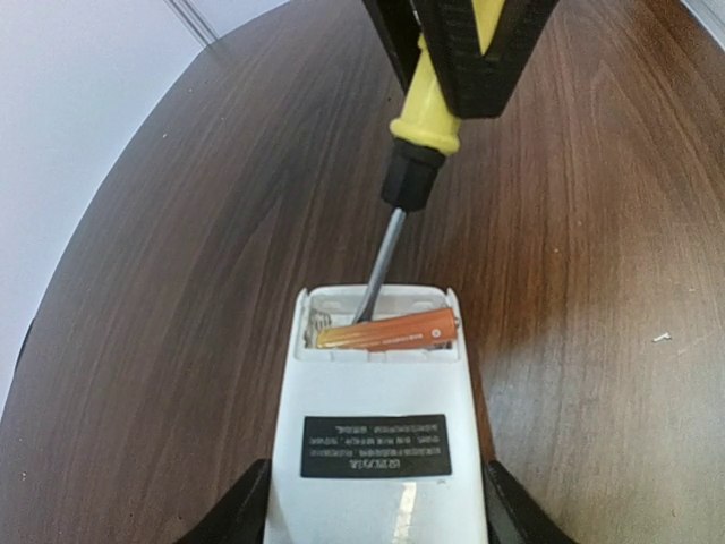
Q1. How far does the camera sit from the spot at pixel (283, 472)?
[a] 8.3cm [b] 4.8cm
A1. [a]

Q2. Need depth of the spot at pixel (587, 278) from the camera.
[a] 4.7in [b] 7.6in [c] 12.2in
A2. [a]

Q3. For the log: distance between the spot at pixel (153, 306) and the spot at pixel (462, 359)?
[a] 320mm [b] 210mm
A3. [b]

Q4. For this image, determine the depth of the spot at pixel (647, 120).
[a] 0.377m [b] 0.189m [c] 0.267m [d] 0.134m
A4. [d]

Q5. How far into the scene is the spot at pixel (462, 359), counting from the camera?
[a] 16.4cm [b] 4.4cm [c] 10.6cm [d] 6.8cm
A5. [c]

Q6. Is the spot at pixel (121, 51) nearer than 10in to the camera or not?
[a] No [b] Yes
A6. [a]

